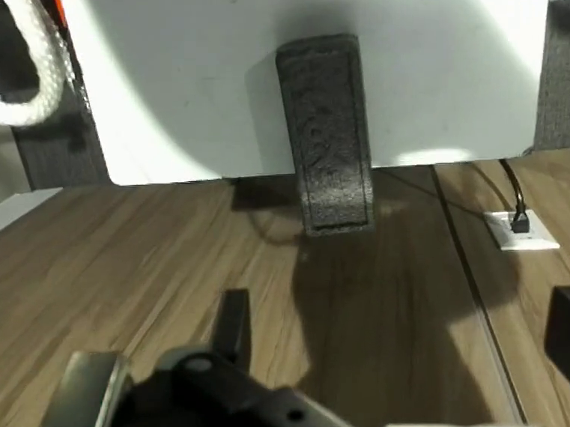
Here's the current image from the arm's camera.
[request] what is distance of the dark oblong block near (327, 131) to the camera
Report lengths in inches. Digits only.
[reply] 13.3
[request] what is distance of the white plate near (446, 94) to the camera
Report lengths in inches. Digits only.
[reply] 13.8
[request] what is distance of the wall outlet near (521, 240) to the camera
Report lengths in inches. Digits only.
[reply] 32.9
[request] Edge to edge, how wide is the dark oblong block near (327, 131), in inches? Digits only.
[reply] 1.9
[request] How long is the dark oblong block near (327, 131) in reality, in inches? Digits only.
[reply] 4.9
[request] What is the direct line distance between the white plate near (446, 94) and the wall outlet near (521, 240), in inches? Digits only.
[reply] 21.6
